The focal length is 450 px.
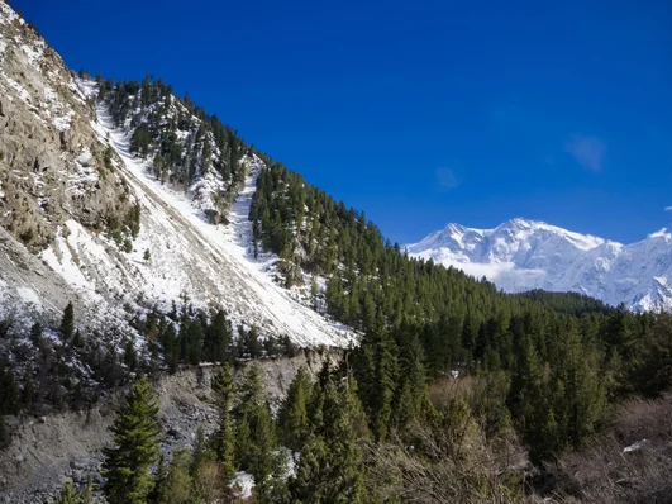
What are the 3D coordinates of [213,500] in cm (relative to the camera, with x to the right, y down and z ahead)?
(-844, 1710, 3116)

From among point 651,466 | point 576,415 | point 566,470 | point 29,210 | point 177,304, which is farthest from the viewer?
point 177,304

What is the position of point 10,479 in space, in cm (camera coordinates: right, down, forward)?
(-2278, 1592, 3181)

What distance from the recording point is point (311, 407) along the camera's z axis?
2661 cm

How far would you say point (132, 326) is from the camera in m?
57.5

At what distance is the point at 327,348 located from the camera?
7957 centimetres

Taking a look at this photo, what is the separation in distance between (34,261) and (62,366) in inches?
688

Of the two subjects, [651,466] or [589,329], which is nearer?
[651,466]

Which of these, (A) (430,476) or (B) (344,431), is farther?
(B) (344,431)

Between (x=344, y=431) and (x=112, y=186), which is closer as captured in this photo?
(x=344, y=431)

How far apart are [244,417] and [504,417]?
21595 millimetres

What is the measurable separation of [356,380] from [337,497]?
24.9 metres

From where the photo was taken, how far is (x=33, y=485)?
105 feet

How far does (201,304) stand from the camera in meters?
72.1

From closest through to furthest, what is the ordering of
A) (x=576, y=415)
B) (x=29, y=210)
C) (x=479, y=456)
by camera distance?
(x=479, y=456) → (x=576, y=415) → (x=29, y=210)

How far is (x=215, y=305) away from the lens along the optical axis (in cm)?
7389

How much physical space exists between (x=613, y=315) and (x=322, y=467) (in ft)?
236

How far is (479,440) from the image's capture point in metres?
9.92

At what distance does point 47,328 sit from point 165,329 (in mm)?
14688

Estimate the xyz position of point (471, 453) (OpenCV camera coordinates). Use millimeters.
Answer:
(2647, 3947, 8840)

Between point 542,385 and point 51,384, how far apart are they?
48.0 metres

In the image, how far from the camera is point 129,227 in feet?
247

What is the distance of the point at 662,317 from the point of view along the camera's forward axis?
119ft
